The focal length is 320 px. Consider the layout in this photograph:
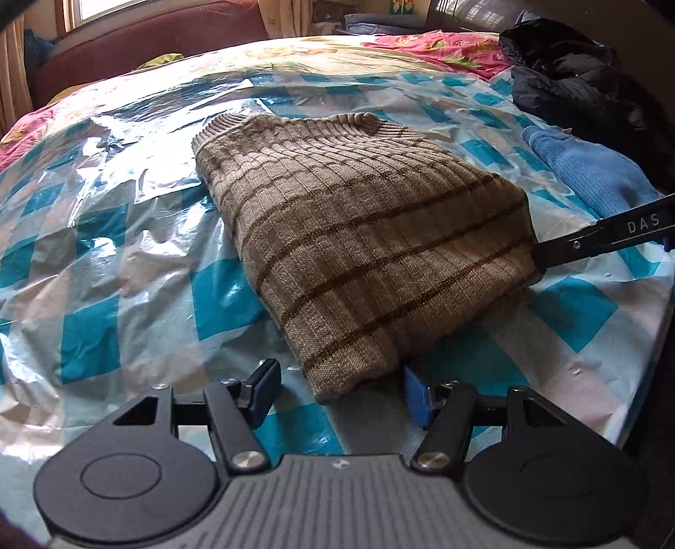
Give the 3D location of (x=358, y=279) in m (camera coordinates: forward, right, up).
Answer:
(0.148, 0.009, 0.007)

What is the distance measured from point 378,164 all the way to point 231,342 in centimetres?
14.2

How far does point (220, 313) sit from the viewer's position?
180mm

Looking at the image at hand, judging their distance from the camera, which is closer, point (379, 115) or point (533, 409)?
point (533, 409)

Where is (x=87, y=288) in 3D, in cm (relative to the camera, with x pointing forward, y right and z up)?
(18.0, -19.0, 0.4)

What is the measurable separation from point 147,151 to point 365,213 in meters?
0.32

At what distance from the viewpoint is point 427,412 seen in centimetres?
9.8

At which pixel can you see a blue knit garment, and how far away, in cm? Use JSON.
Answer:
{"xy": [591, 172], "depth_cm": 31.1}

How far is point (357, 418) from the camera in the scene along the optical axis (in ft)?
0.48

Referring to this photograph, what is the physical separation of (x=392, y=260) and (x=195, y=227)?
0.16 metres

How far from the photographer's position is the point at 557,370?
0.16 metres

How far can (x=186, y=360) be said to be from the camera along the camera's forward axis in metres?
0.16

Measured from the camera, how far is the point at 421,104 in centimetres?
40.6

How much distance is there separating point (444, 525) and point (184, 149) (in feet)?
1.26

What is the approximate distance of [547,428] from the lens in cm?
6.2

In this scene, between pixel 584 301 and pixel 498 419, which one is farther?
pixel 584 301

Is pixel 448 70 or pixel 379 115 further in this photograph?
pixel 448 70

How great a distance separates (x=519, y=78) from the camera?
0.52 metres

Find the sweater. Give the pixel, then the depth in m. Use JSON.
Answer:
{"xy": [363, 249], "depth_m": 0.155}

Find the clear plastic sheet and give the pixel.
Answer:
(126,236)
